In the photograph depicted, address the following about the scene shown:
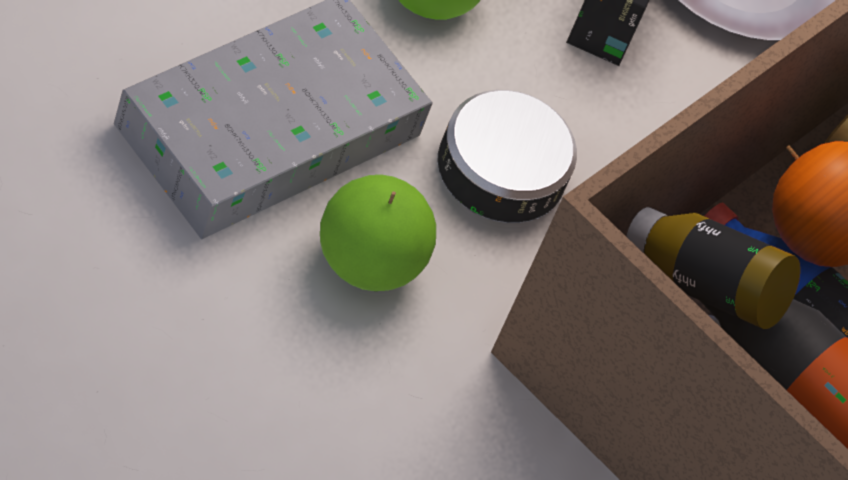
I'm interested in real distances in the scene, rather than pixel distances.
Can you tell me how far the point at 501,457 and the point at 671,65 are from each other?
34.3 cm

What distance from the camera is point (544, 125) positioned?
2.099m

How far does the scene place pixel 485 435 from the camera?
6.560ft

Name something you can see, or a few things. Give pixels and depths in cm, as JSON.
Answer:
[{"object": "box", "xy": [271, 114], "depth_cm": 205.1}, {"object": "can", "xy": [507, 156], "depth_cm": 207.8}]

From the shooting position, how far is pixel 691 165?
6.633ft

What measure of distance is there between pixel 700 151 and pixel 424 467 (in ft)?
0.842

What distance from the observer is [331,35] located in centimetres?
209.7

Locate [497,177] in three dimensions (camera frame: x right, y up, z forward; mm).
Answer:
(46, 39, 2067)

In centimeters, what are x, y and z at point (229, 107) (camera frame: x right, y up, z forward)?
(-12.1, 8.2, 204.6)

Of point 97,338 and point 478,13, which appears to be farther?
point 478,13

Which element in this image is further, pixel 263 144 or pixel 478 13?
pixel 478 13

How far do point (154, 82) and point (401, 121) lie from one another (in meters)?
0.158

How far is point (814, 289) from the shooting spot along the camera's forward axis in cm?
203.4

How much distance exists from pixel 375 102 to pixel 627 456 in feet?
0.918

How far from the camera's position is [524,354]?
2009 millimetres

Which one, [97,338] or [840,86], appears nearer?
[97,338]

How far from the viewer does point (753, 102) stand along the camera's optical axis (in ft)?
6.634

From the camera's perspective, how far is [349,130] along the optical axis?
2058mm
